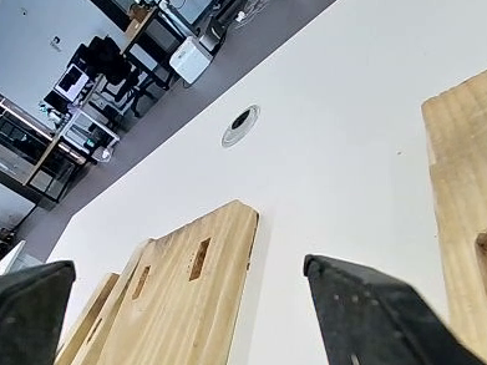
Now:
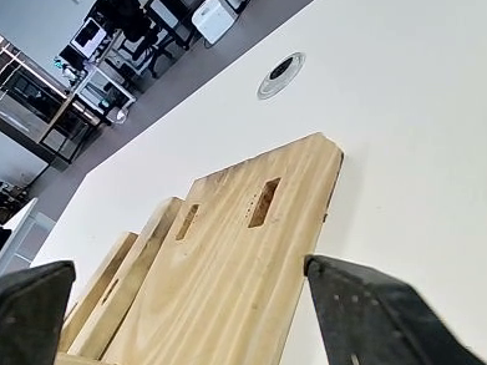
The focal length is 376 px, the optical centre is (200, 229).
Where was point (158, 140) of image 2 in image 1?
[138, 183]
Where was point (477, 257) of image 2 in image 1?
hidden
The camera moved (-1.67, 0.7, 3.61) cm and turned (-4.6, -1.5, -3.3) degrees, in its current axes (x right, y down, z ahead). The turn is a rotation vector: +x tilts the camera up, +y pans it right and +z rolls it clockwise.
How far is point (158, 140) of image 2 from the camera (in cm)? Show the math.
In image 1: (138, 183)
Lens distortion: small
Corrected for the turn = (138, 183) rotated by (4.6, 1.5, 3.3) degrees = (151, 149)
Disparity in y = 149 - 140 = 9 px, too small to triangulate
Depth by eye ~ 60.0 cm
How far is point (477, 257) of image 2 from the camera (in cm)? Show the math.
In image 1: hidden, so can't triangulate
Depth by eye ~ 15.1 cm
